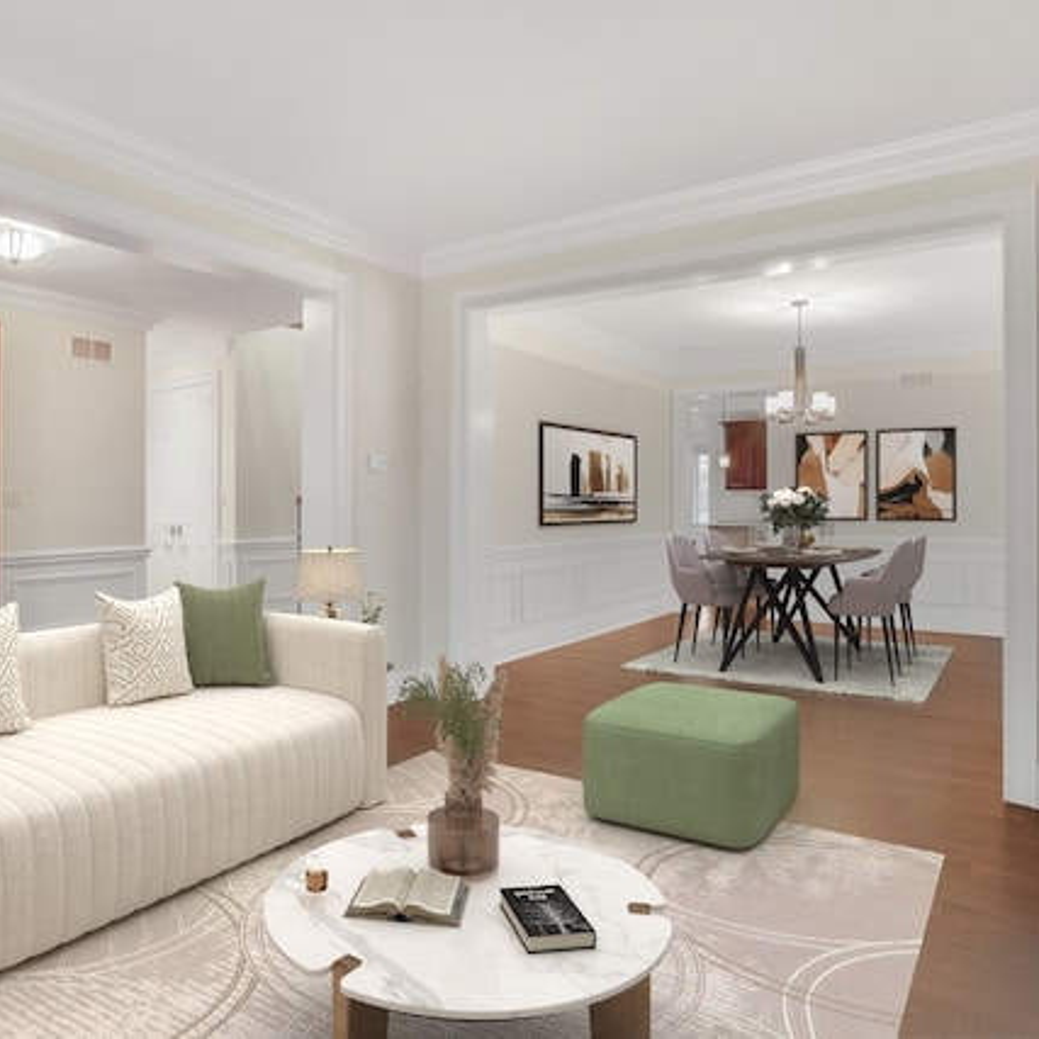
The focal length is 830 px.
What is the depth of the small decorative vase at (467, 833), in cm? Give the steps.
Endpoints: (462, 801), (462, 876)
True span ~ 17.9 cm
Span in pixels = 876 - 801 = 75 px
Distance from the camera = focal length * true span / span in pixels = 830 * 17.9 / 75 = 198.1 cm
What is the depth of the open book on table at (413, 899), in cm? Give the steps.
Endpoints: (355, 889), (466, 899)
True span ~ 24.3 cm
Span in pixels = sqrt((466 - 355)**2 + (899 - 889)**2) = 111 px
Distance from the camera = focal length * true span / span in pixels = 830 * 24.3 / 111 = 181.7 cm
